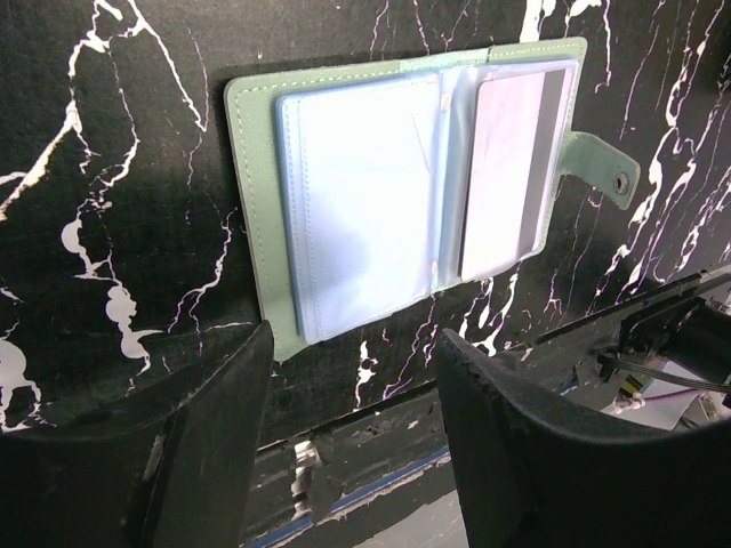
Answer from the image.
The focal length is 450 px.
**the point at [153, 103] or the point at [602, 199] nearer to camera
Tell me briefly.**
Looks like the point at [153, 103].

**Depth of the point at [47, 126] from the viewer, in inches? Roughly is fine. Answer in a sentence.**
It's roughly 4 inches from the lens.

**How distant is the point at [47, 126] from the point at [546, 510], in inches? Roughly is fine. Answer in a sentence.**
It comes to 5 inches.

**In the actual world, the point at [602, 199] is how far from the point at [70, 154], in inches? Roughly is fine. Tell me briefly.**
About 10 inches apart.

